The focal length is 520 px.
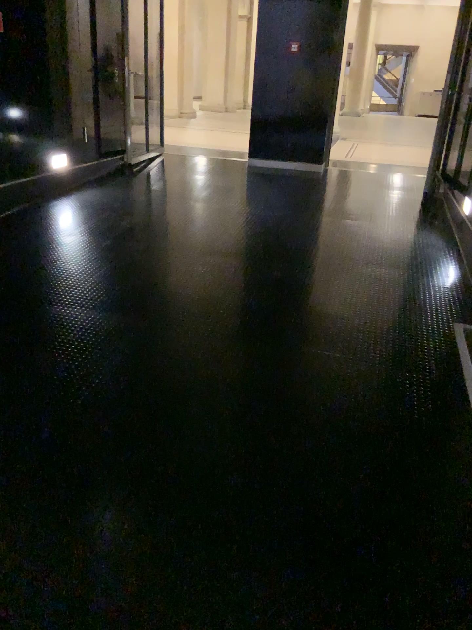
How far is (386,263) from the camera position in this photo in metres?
4.03

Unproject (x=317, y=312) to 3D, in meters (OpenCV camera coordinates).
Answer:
(0.51, 0.03, 3.28)

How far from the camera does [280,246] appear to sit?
428cm

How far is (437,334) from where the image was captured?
306 cm

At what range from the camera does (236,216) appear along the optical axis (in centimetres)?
499

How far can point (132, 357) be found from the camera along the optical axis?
2721 mm

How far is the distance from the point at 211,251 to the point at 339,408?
2085 millimetres

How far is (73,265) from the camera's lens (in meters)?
3.83

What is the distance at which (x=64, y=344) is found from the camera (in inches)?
111

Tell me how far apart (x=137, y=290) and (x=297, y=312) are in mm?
1063

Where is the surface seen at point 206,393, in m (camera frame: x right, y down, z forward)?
(-0.14, 0.41, 2.48)

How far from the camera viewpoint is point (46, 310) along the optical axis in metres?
3.15

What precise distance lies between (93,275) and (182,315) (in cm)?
88

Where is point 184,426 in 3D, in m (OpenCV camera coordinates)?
(-0.22, 0.51, 2.26)

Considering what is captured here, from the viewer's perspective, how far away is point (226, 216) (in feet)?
16.4
